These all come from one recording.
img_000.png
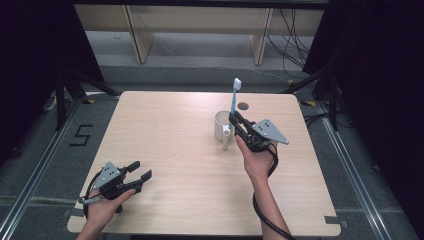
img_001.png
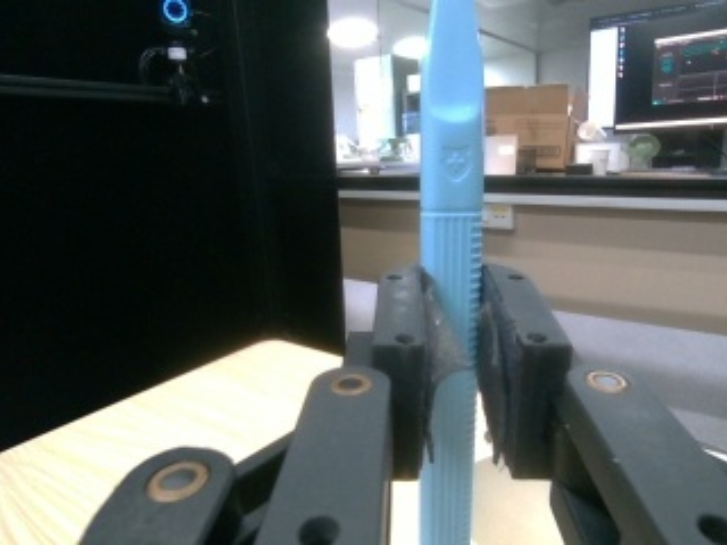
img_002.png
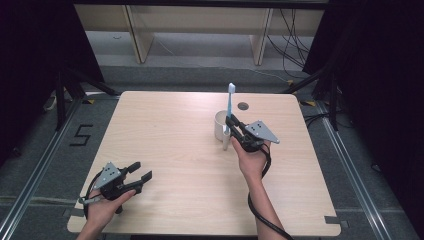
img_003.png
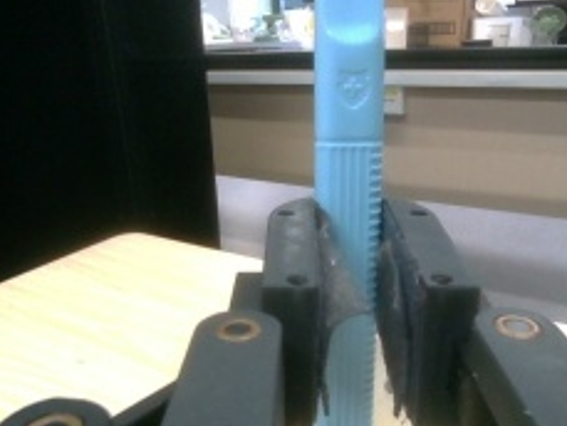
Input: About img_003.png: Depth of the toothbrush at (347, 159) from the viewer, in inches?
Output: 3.6 in.
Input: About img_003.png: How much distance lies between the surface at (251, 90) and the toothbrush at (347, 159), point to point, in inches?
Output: 59.8 in.
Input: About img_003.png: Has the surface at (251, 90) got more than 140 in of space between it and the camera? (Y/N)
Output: N.
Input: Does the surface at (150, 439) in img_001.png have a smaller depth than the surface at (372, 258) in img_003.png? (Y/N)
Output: N.
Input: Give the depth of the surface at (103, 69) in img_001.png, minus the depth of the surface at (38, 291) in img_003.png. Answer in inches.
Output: 26.2 in.
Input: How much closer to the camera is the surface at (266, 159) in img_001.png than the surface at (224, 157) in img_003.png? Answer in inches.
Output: 13.0 in.
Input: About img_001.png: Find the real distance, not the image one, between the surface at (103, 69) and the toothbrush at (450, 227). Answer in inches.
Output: 51.4 in.
